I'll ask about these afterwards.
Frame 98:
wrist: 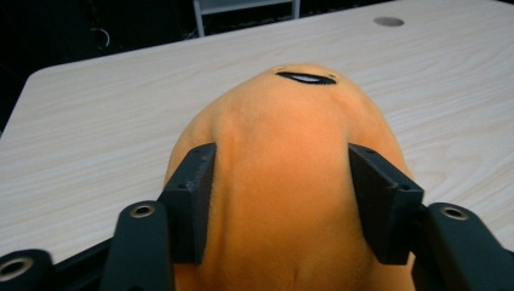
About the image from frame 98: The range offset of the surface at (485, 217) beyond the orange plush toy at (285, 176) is 3.7 in.
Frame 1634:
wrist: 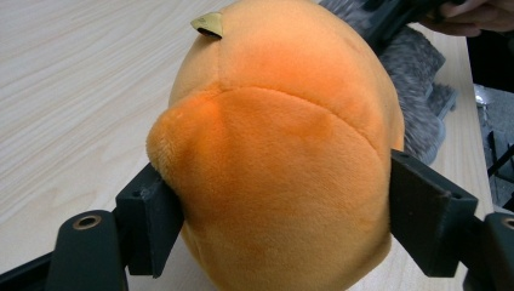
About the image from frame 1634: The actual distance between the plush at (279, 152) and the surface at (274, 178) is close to 0.3 in.
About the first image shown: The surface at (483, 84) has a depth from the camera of 11.7 in.
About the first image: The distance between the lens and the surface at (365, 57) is 14.0 in.
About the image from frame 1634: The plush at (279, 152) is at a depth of 2.5 in.
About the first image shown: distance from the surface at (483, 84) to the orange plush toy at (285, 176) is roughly 13.2 in
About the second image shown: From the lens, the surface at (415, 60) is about 7.1 in away.
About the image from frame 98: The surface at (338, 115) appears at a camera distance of 4.2 in.
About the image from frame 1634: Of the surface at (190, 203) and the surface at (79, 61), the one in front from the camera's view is the surface at (190, 203).
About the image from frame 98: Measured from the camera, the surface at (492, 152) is 8.8 in away.
